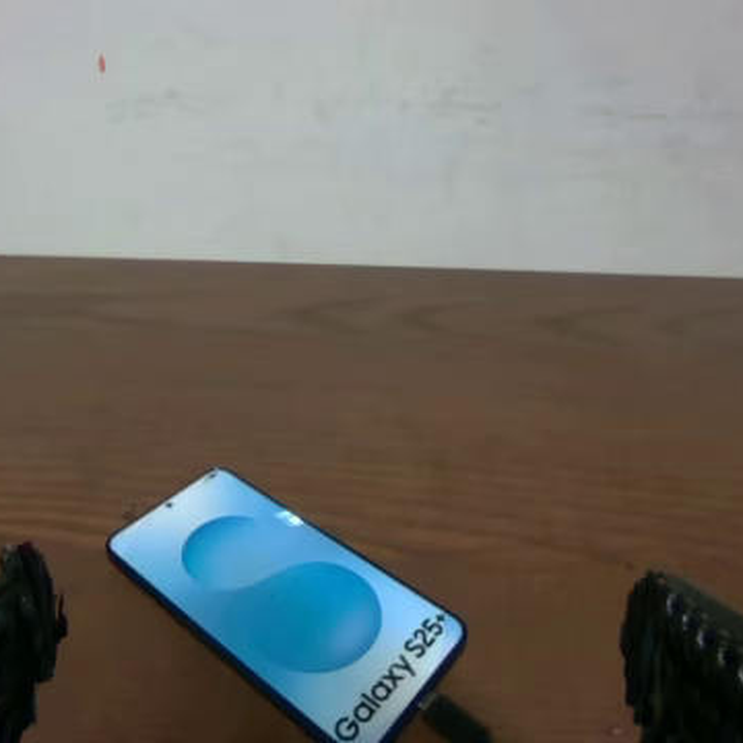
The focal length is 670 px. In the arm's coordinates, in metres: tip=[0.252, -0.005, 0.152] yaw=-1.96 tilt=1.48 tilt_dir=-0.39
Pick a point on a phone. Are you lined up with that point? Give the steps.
Phone: at (339, 640)
Going straight down, the gripper lands: below the image
Offset right in the image ≈ 0.005 m
Offset up in the image ≈ 0.110 m
Image right, in the arm's axes = (cos(yaw), sin(yaw)) = (cos(-1.96), sin(-1.96)) = (-0.379, -0.925)
Image up, in the arm's axes = (-sin(yaw), cos(yaw)) = (0.925, -0.379)
Move = offset right * image right + offset up * image up = 0.005 * (-0.379, -0.925) + 0.110 * (0.925, -0.379) = (0.100, -0.046) m
New position = tip + move = (0.252, -0.005) + (0.100, -0.046) = (0.352, -0.051) m
Distance to move = sqrt(0.100^2 + (-0.046)^2) = 0.110 m
Lined up (within 0.02 m)? 0.110 >= 0.02, so no
